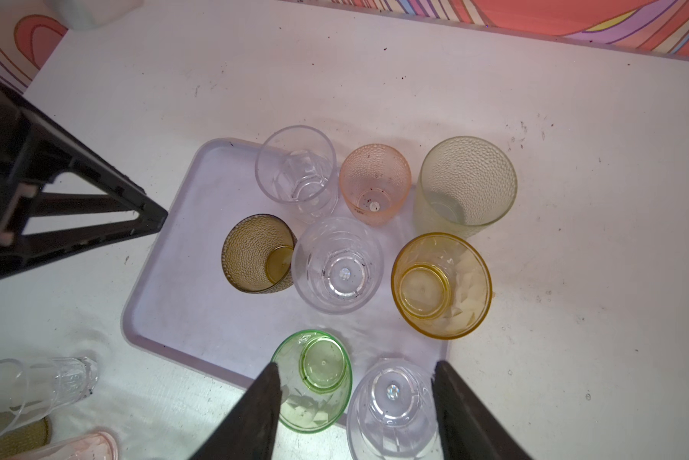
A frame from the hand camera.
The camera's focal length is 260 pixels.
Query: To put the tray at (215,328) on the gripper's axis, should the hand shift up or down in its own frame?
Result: To aim directly at the tray at (215,328), the end effector must shift, in its own frame, down.
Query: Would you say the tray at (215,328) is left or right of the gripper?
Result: In the photo, the tray at (215,328) is found to the left of the gripper.
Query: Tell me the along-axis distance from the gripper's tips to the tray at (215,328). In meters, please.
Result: Depth-wise, along the approach, the tray at (215,328) lies in front of the fingers by 0.165 meters.
